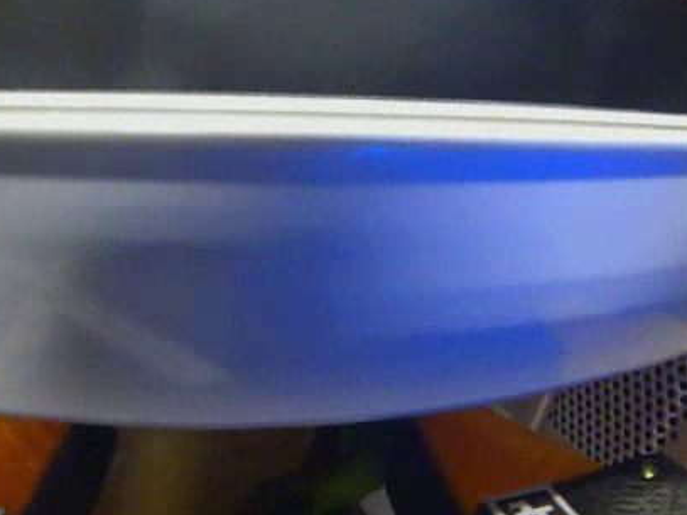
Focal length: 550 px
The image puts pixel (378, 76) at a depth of 33.8 cm.
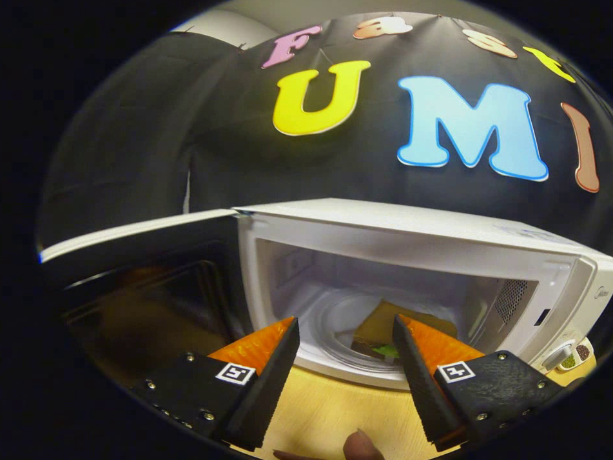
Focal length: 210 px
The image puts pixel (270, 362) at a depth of 8.5 cm.
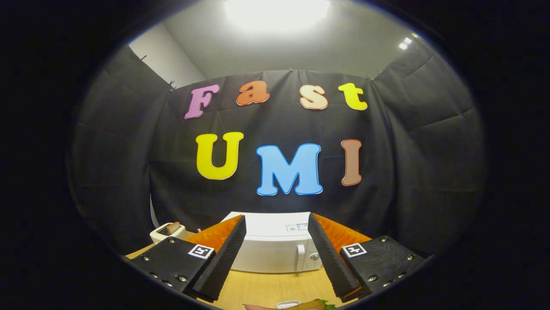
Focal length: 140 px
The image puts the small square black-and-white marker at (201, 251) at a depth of 6.5 cm.
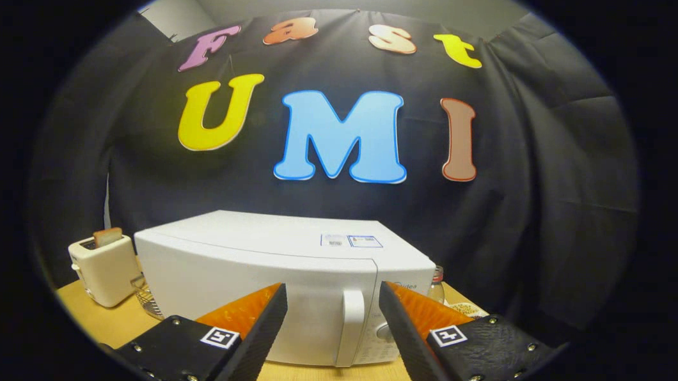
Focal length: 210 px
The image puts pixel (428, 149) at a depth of 54.1 cm.
